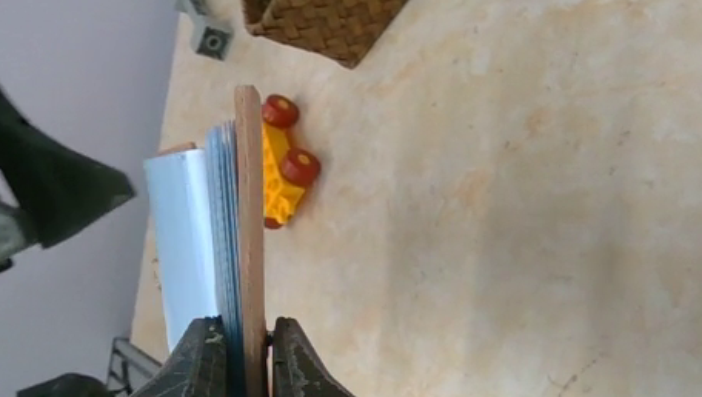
Query: The spot at pixel [91, 259] vs the spot at pixel [196, 359]: is the first one nearer the camera?
Result: no
Query: Let me know whether the spot at pixel [602, 179] is farther from the camera than 6.2 inches.
Result: yes
Query: camera distance: the spot at pixel [328, 31] less than the spot at pixel [116, 120]?
Result: yes
Query: Which is nearer to the camera, would you say: the spot at pixel [293, 5] or the spot at pixel [80, 311]?
Result: the spot at pixel [293, 5]
Query: Roughly how far is the spot at pixel [80, 311] from the spot at pixel [328, 31] in the actual scene? Measure in inches. No need to be exact.
Result: about 22 inches
